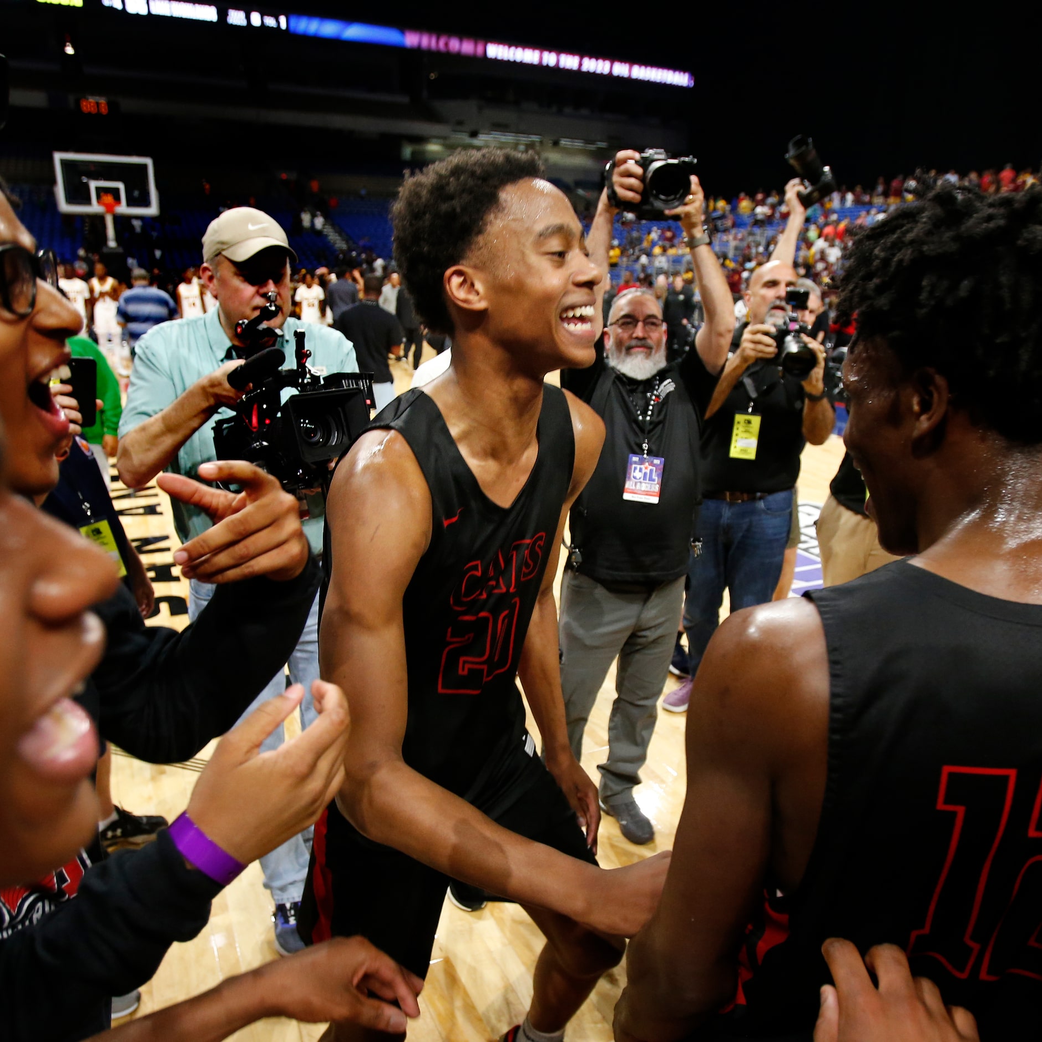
### Please determine how far apart the black sleeveless shirt at 476,602 and the bearded man with glasses at 636,507 are.
1. 0.1 m
2. 0.5 m
3. 0.2 m
4. 0.9 m
4

### Who's closer to the camera, the blue jeans at 302,671 or the black sleeveless shirt at 476,602?
1. the blue jeans
2. the black sleeveless shirt
2

### Given 2 m, is the bearded man with glasses at 636,507 nearer the camera than that?
1. Yes
2. No
2

### Which is farther from the spot the photo was taken from, the point at 463,215 or the point at 1018,824?
1. the point at 1018,824
2. the point at 463,215
2

### What depth would a depth sensor at the camera report for the point at 981,635?
1. 0.5 m
2. 1.0 m
3. 0.3 m
2

### Estimate how far from the lens the point at 277,799 is.
1. 5.8 m
2. 3.3 m
3. 1.0 m
4. 1.8 m
3

### How distant is the point at 981,635 from the blue jeans at 302,671?
1. 1.7 m
2. 1.1 m
1

